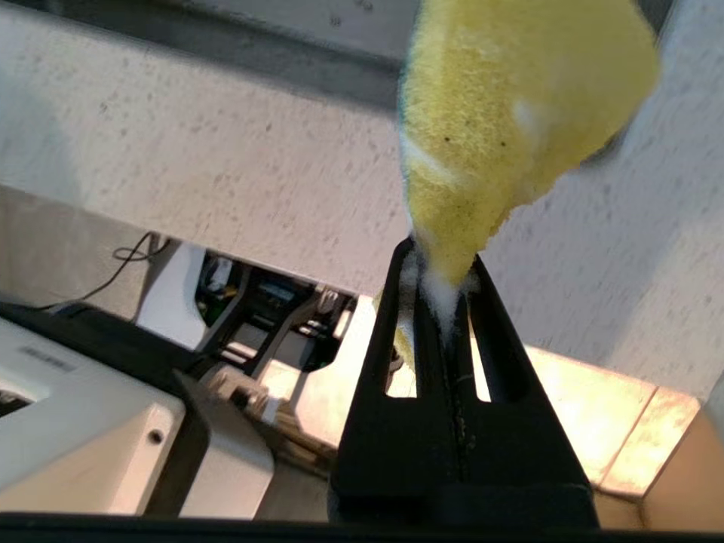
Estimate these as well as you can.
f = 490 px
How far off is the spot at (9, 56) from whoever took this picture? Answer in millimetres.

273 mm

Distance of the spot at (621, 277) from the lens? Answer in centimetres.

24.4 cm

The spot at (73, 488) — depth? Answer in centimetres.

30.2 cm

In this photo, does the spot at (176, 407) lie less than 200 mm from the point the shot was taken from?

no

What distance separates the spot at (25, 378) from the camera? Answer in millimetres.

340 mm

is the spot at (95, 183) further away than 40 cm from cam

no

